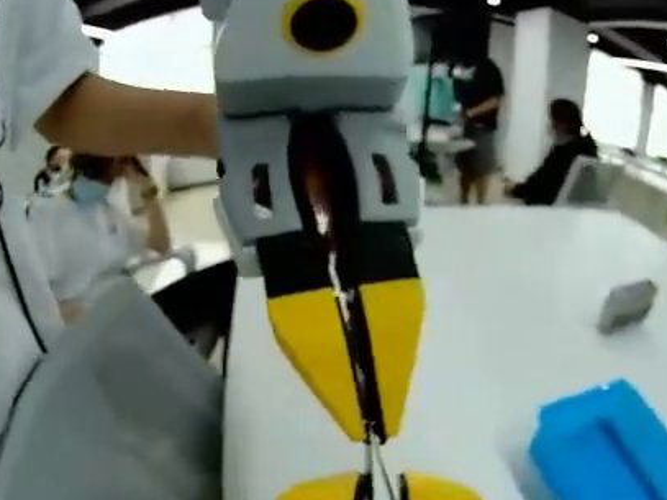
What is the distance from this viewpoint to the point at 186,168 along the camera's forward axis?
14.138 ft

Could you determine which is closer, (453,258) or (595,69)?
(453,258)

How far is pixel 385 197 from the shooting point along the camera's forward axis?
125 millimetres

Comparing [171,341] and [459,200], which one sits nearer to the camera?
[171,341]

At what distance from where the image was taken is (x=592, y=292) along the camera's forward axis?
468mm

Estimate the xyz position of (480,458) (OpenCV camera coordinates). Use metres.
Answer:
(0.125, 0.178, 0.241)

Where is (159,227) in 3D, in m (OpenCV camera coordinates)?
(-0.540, -0.087, 0.987)

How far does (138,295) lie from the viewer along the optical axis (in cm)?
29.7

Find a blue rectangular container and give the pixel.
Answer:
[620,477]

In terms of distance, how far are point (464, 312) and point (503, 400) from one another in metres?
0.159

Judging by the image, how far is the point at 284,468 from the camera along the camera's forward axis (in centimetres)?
25.1

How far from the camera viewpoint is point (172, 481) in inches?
8.89

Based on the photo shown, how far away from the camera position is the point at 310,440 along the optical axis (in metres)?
0.277

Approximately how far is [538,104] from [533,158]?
0.682 m

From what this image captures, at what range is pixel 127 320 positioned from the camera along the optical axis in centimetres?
27.2

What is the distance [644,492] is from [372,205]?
1.138 ft

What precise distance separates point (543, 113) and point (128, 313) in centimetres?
427.2

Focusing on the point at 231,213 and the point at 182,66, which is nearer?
the point at 231,213
